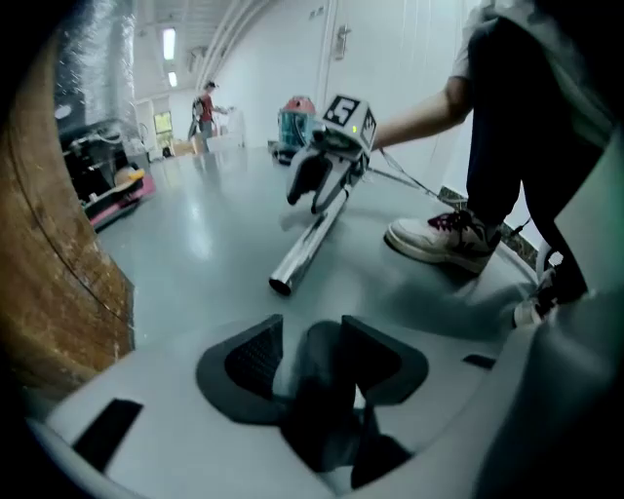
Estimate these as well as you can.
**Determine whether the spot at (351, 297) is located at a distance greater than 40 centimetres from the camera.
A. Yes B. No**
B

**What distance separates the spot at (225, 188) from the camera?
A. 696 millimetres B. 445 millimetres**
B

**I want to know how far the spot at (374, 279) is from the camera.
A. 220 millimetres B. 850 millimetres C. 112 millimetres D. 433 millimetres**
A

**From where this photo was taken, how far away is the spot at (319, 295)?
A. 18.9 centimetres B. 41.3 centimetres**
A

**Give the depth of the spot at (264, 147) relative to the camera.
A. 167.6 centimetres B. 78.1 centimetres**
A

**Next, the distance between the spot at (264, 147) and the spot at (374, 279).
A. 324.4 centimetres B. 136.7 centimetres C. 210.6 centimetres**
C

